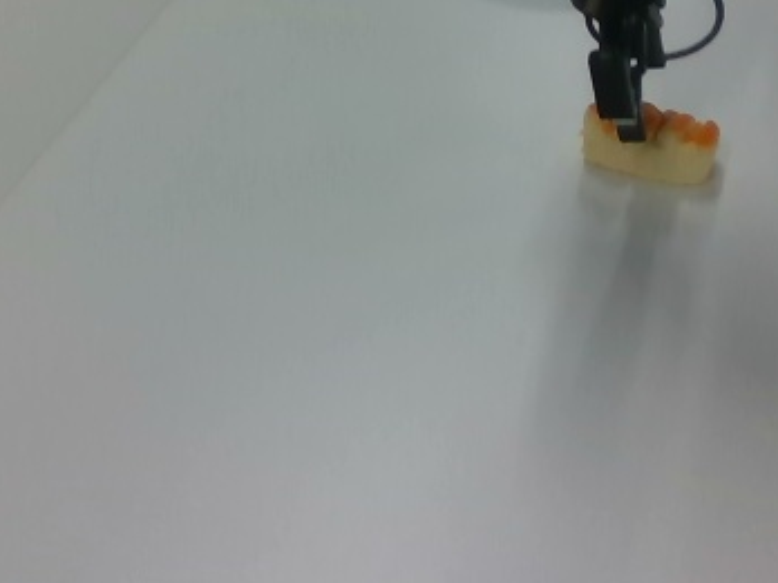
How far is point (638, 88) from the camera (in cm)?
105.2
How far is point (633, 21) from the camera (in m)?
1.046
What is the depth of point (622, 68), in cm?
101.4
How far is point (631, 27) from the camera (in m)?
1.040
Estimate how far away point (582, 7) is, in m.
1.037
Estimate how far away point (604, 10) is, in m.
1.022
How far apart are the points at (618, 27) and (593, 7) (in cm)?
2.4
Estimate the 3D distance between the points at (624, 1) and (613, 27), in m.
0.026
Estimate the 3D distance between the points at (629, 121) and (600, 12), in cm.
9.6
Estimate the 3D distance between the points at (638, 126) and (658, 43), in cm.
9.3
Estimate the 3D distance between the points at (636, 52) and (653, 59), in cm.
9.4
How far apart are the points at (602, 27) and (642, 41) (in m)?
0.036
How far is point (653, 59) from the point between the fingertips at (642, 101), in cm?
4.5
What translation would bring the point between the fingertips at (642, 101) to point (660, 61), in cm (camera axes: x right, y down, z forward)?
2.1, -3.4, 2.1
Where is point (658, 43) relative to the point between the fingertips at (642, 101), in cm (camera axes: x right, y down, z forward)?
1.5, -4.8, 0.9
